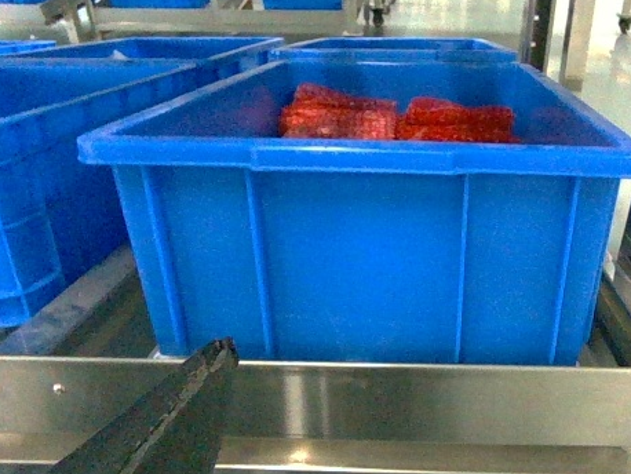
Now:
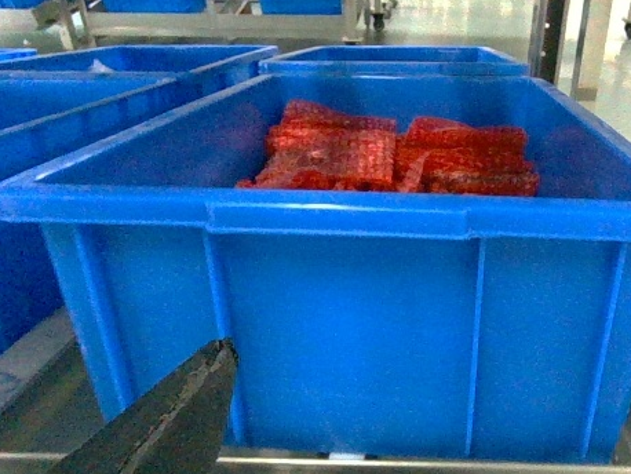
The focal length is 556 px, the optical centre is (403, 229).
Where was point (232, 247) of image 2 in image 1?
[267, 186]
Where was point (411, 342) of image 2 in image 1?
[410, 264]
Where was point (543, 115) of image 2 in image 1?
[528, 95]
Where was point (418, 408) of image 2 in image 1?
[416, 321]
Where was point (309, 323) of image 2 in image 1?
[328, 248]
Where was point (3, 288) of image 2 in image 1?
[63, 236]
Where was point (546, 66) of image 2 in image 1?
[535, 55]
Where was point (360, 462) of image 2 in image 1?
[369, 365]
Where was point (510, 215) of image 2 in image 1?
[488, 156]
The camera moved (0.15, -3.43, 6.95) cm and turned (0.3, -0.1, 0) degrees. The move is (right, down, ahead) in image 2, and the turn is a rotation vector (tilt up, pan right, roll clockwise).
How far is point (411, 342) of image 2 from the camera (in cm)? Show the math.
Same point in image 1: (410, 264)
Lens distortion: small
Corrected for the turn = (410, 264) rotated by (-0.3, 0.1, 0) degrees = (411, 267)
Parallax in y = 267 - 342 = -75 px
Pixels from centre = 267 - 229 = 38 px
Depth = (focal length × move down - pixels from centre × move ahead) / parallax = (556 × (-3.43) - 38 × 6.95) / (-75) = (-1907.08 - 264.1) / (-75) = -2171.18 / (-75) = 28.9 cm
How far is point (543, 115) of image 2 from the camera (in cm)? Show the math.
Same point in image 1: (528, 95)
Lens distortion: small
Corrected for the turn = (528, 95) rotated by (-0.3, 0.1, 0) degrees = (529, 98)
Parallax in y = 98 - 115 = -17 px
Pixels from centre = 98 - 229 = -131 px
Depth = (focal length × move down - pixels from centre × move ahead) / parallax = (556 × (-3.43) - (-131) × 6.95) / (-17) = (-1907.08 - (-910.45)) / (-17) = -996.63 / (-17) = 58.6 cm
